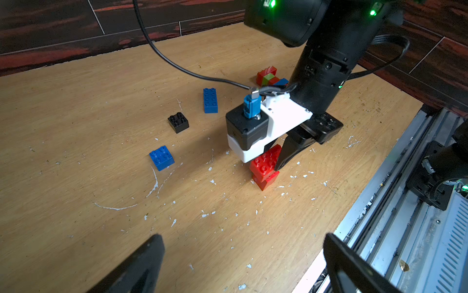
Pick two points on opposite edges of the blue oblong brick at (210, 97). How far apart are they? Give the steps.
Actual size ~ 6.5 cm
Opposite edges: (210, 88), (211, 113)
Size in pixels = sqrt((211 - 210)**2 + (113 - 88)**2) = 25 px
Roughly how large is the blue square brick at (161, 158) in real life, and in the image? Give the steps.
Actual size ~ 3.7 cm
Opposite edges: (156, 149), (167, 167)
Size in pixels = sqrt((167 - 156)**2 + (167 - 149)**2) = 21 px
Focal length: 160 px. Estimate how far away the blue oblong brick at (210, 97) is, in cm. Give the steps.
Distance from the camera = focal length * actual size / size in pixels = 160 * 6.5 / 25 = 41.6 cm
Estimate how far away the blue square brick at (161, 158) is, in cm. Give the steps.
Distance from the camera = focal length * actual size / size in pixels = 160 * 3.7 / 21 = 28.2 cm
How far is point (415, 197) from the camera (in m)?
0.344
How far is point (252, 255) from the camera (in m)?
0.253
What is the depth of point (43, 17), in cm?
36.9
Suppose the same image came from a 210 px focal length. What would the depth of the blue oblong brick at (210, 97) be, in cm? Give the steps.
Distance from the camera = focal length * actual size / size in pixels = 210 * 6.5 / 25 = 54.6 cm
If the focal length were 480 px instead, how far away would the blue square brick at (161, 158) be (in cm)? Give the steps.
Distance from the camera = focal length * actual size / size in pixels = 480 * 3.7 / 21 = 84.6 cm
